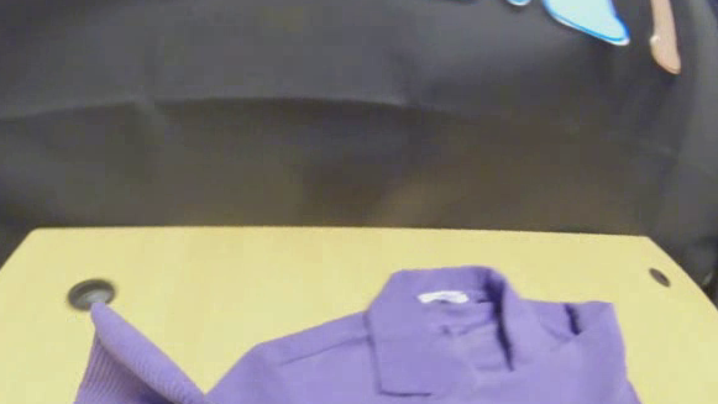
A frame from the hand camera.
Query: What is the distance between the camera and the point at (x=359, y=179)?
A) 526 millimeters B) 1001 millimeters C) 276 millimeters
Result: A
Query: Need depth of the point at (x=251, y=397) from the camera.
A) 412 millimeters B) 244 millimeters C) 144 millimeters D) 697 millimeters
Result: B
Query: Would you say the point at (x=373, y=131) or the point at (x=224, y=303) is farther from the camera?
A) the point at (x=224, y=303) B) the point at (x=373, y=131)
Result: B
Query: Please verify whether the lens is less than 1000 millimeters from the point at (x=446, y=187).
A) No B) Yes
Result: B
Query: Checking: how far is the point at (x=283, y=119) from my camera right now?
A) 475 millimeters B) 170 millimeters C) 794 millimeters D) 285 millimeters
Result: A
